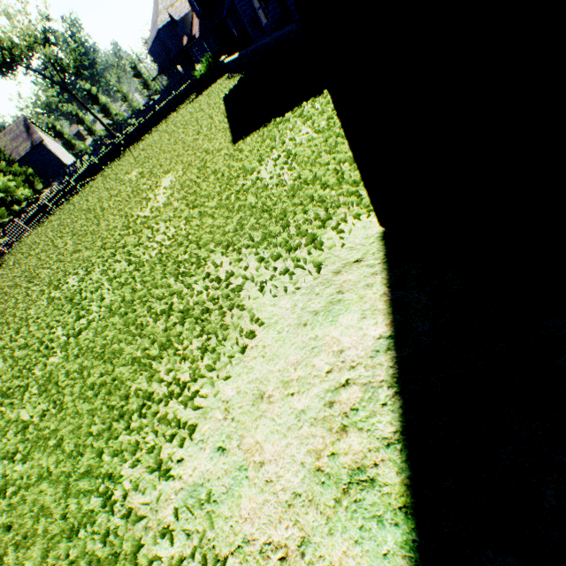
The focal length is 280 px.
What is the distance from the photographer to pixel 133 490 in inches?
97.6

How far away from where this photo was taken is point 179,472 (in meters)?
2.40

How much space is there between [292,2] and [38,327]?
17226mm

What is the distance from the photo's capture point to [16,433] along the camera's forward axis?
411cm

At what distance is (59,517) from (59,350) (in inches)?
127

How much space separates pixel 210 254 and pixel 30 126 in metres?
65.7

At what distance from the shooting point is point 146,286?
4.96 metres

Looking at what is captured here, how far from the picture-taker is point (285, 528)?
5.84 feet

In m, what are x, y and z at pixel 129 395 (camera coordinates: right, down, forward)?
(-1.82, 1.34, 3.36)

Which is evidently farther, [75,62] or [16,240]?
[75,62]

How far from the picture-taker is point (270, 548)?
175 centimetres

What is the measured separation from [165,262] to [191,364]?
2.62 metres

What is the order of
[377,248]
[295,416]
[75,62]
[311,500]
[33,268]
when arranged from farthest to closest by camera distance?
[75,62] → [33,268] → [377,248] → [295,416] → [311,500]

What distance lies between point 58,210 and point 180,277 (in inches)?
905

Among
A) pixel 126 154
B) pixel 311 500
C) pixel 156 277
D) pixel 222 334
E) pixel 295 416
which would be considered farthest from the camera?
pixel 126 154

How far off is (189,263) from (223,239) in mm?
707

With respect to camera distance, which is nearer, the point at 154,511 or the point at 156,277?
the point at 154,511

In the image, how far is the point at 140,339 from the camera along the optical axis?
3.97m

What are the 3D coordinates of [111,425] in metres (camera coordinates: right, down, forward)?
(-1.89, 1.58, 3.12)

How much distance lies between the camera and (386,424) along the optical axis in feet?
6.06

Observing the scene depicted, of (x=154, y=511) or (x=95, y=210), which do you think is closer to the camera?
(x=154, y=511)

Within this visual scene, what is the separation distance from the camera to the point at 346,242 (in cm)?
321

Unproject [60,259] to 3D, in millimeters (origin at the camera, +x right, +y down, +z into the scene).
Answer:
(-7902, -833, 10055)
